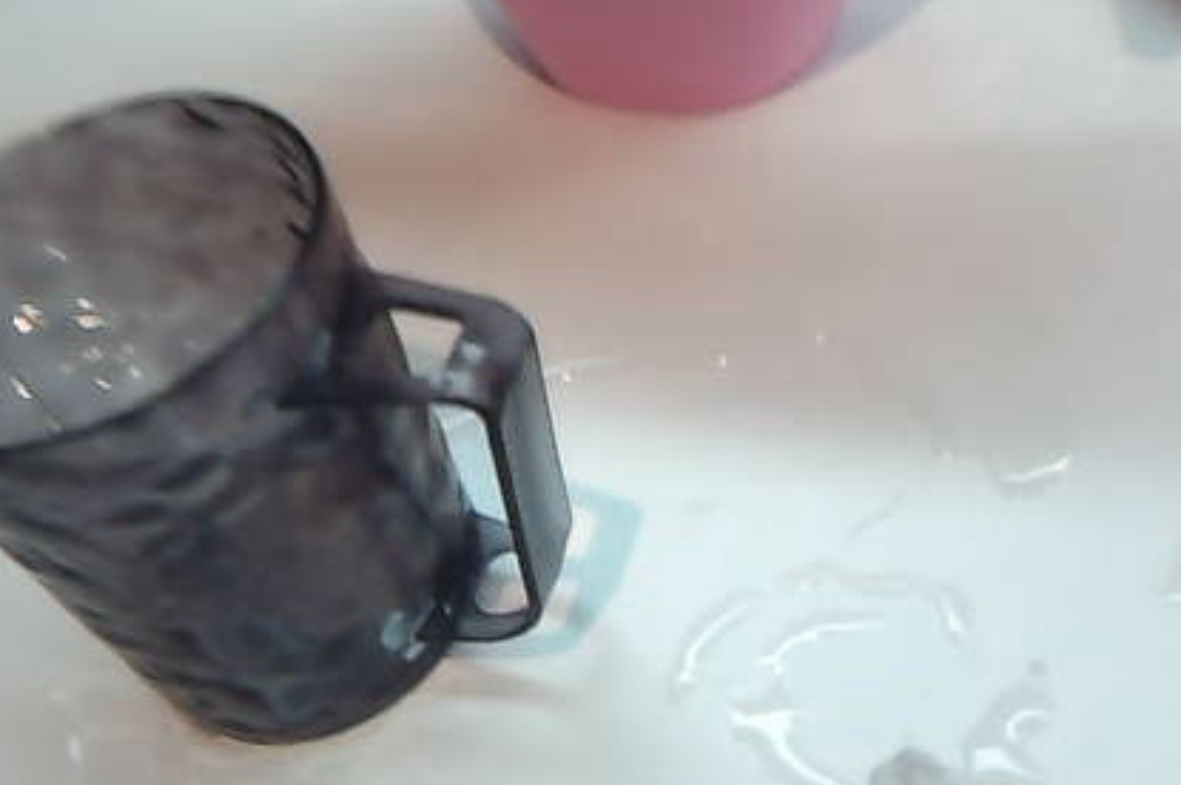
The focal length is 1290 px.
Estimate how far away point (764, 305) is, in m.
0.284
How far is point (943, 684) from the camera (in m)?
0.218
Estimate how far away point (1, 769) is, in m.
0.259
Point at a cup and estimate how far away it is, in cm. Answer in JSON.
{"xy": [163, 439], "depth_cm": 17.8}
